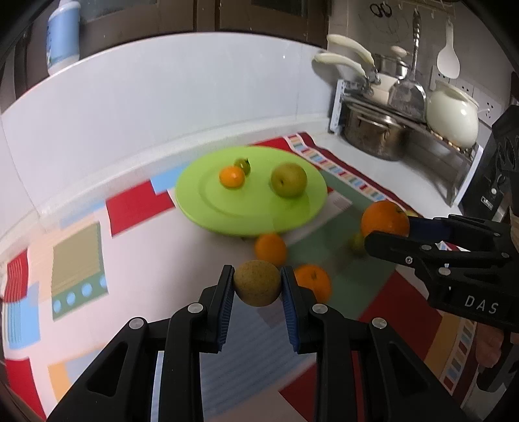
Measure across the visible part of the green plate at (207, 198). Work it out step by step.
True size ~ 21.5 cm
Edges: (173, 193), (327, 189)
Apparent size = sqrt((327 - 173)**2 + (193 - 189)**2) = 154 px
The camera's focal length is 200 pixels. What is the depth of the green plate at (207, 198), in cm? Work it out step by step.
Distance from the camera = focal length * true size / apparent size = 200 * 21.5 / 154 = 27.9 cm
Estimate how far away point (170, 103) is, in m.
0.26
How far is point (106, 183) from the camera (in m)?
0.25
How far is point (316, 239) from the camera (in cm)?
23.1
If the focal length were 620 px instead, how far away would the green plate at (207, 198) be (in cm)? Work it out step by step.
Distance from the camera = focal length * true size / apparent size = 620 * 21.5 / 154 = 86.6 cm
